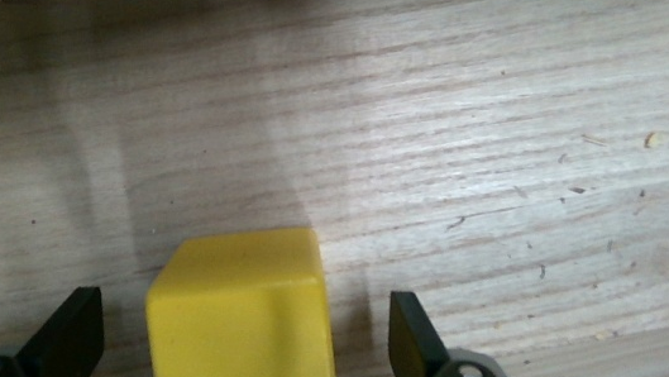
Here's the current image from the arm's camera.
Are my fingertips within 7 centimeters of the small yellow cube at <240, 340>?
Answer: yes
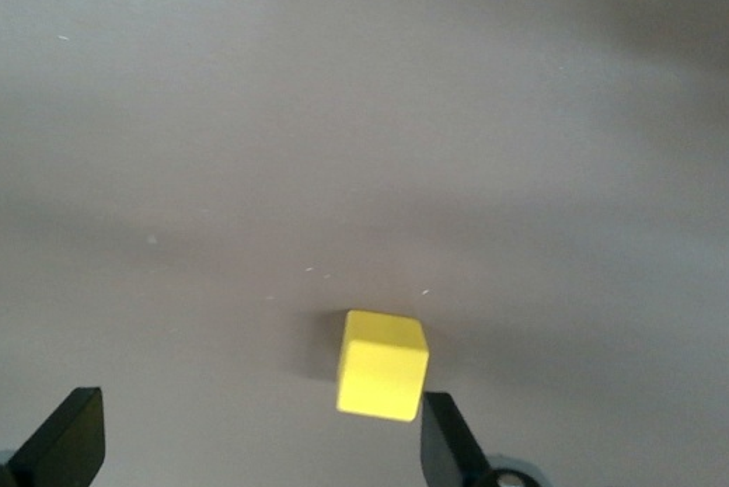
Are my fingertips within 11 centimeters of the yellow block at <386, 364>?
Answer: no
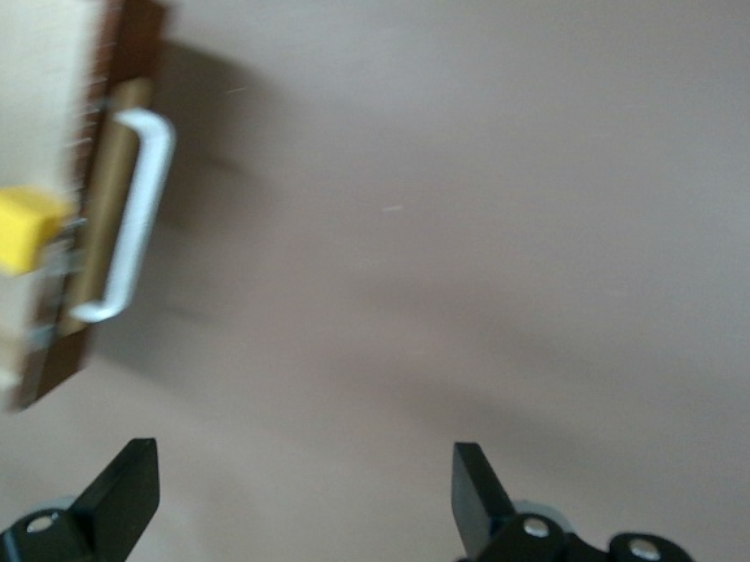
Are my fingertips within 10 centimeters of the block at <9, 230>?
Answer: no
